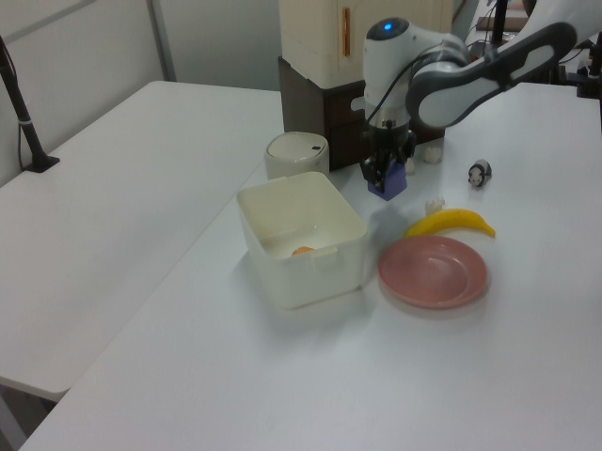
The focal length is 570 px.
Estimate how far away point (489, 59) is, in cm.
84.5
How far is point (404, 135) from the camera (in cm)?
107.3
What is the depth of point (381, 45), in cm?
92.3
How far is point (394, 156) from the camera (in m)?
1.134
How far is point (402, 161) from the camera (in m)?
1.161
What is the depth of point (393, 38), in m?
0.914
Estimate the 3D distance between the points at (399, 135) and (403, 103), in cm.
7.5
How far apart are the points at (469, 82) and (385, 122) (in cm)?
19.8
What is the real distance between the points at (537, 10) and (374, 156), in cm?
38.3
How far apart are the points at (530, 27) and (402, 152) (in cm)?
36.5
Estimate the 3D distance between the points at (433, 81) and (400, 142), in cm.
21.1
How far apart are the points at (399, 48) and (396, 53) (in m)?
0.008
